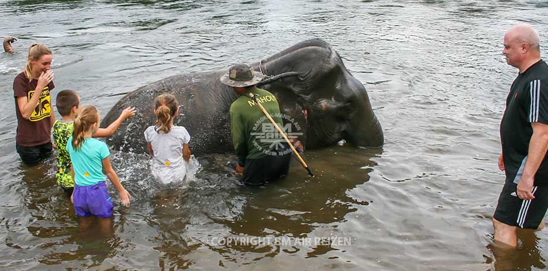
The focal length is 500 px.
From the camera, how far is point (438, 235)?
16.1ft

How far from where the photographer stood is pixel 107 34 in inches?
630

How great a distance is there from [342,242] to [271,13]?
56.2 feet

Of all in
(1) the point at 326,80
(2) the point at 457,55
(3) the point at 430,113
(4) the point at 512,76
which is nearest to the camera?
(1) the point at 326,80

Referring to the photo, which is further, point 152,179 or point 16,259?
point 152,179

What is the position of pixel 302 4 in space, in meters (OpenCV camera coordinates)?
(1.37, -6.39, 24.08)

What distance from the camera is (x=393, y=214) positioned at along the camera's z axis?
5310 mm

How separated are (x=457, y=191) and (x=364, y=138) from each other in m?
1.56

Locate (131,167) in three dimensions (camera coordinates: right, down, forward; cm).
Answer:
(-182, 41, 636)

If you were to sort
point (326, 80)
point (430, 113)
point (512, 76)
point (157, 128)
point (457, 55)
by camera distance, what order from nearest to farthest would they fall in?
point (157, 128), point (326, 80), point (430, 113), point (512, 76), point (457, 55)

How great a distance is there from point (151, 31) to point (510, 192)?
560 inches

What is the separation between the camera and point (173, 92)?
6.55 m

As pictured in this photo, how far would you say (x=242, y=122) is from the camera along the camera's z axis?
5.51 metres

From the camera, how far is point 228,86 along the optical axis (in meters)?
6.47

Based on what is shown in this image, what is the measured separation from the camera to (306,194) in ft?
18.8

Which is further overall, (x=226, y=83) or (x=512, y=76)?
(x=512, y=76)

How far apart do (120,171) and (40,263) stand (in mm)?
1960

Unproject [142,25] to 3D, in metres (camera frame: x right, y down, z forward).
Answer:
(-4.70, -3.93, 17.69)

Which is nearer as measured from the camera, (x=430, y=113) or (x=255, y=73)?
(x=255, y=73)

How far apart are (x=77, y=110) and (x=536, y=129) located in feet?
14.2

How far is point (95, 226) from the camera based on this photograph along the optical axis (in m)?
5.01

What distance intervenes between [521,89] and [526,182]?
2.60 feet

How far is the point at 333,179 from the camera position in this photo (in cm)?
613
